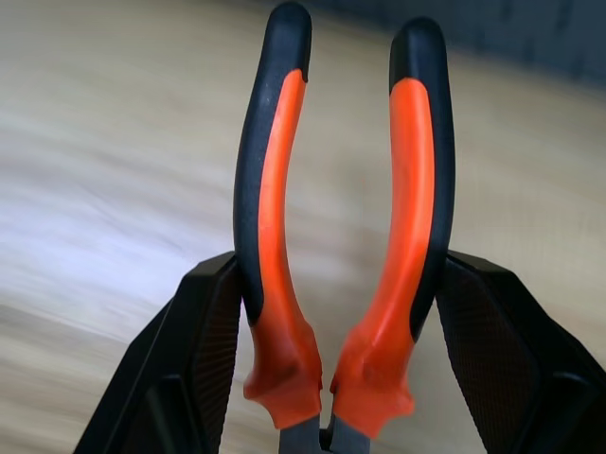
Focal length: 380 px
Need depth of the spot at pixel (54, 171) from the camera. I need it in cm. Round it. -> 20 cm.
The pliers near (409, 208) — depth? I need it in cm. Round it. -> 8 cm.
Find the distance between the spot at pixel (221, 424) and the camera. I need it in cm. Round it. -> 7 cm.
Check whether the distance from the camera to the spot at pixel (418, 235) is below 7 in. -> Yes.
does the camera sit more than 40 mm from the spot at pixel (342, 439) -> Yes.
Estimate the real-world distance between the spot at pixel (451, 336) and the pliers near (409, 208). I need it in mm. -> 33 mm.
